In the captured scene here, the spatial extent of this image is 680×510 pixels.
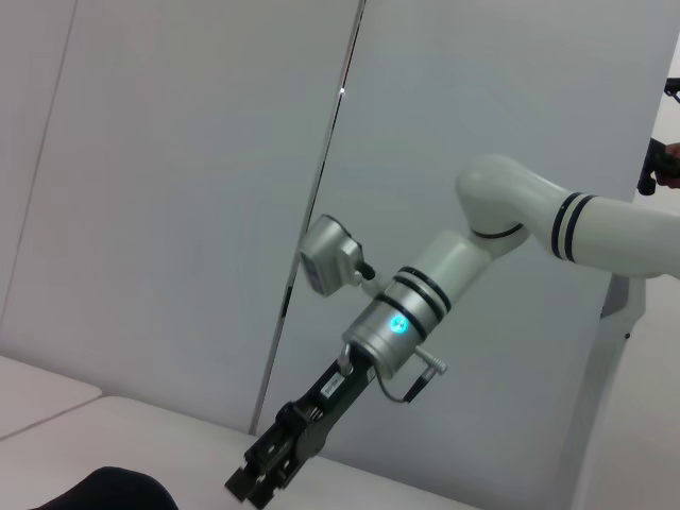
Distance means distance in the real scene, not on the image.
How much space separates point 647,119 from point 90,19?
2.388 ft

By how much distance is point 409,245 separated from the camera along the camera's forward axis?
83.0 cm

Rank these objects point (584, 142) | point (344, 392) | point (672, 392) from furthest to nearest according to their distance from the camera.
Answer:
1. point (672, 392)
2. point (584, 142)
3. point (344, 392)

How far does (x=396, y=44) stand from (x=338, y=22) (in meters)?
0.081

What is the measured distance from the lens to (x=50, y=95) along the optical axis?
0.895m

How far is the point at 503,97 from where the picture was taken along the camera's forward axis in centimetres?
80.8

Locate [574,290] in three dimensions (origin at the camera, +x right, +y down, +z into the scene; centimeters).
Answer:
(29.8, 3.9, 80.2)

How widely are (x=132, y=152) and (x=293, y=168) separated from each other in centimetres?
22.4

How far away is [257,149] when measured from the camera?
0.857 metres

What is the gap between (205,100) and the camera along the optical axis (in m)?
0.865

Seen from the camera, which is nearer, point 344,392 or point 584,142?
point 344,392

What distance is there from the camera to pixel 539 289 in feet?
2.652

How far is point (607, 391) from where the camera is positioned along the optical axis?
1.725 metres

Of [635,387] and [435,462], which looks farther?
[635,387]

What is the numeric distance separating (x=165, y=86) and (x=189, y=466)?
0.491 m

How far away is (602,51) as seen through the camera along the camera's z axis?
78.9 centimetres

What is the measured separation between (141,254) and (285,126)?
262mm

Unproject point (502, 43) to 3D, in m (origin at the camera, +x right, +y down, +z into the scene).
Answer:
(0.209, -0.268, 0.806)

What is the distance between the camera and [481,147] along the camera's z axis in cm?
81.3

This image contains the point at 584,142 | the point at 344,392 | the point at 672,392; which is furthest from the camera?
the point at 672,392

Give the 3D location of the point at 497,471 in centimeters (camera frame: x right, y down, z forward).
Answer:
(20.7, 26.6, 81.7)

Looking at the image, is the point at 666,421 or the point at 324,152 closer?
the point at 324,152

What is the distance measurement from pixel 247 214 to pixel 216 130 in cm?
11.9
